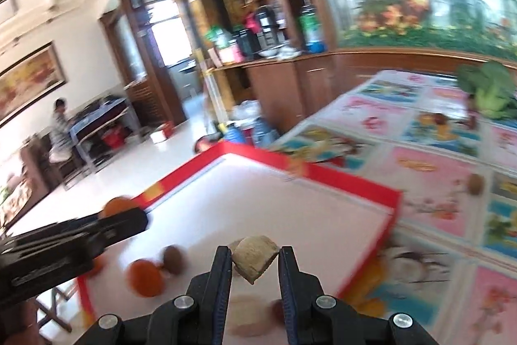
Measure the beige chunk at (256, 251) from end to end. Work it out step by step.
Real span ≈ 2.1 cm
Edges: (239, 272), (268, 238)
Span in pixels = √((268 − 239)² + (272 − 238)²) = 45 px
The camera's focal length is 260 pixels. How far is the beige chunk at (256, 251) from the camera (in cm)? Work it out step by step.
Distance from the camera = focal length × real span / span in pixels = 260 × 2.1 / 45 = 12.1 cm
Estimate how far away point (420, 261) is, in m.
0.166
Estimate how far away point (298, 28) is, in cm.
132.6
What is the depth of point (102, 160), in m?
3.250
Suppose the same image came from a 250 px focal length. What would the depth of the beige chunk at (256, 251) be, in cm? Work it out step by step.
Distance from the camera = focal length × real span / span in pixels = 250 × 2.1 / 45 = 11.7 cm
